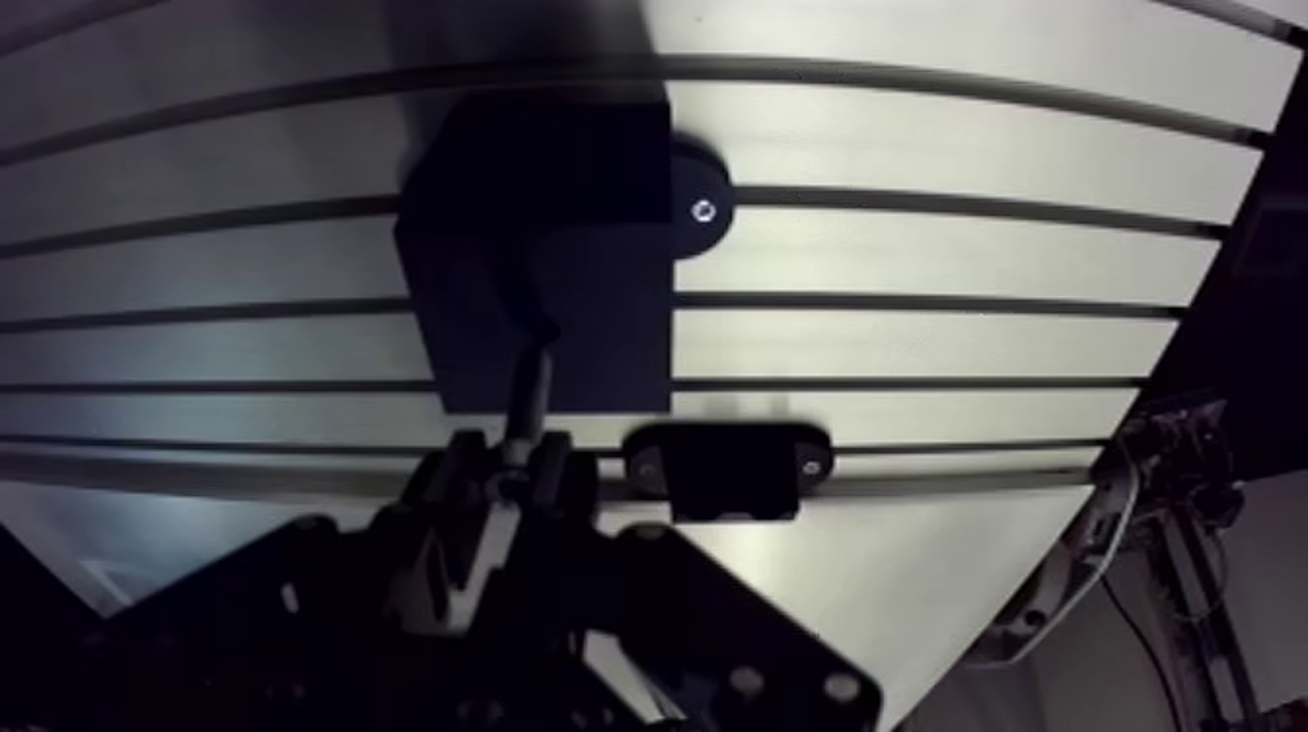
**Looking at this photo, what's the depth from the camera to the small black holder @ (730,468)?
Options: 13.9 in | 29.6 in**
13.9 in

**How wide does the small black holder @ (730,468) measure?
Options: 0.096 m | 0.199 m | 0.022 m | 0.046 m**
0.046 m

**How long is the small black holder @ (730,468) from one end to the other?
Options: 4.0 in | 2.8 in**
4.0 in

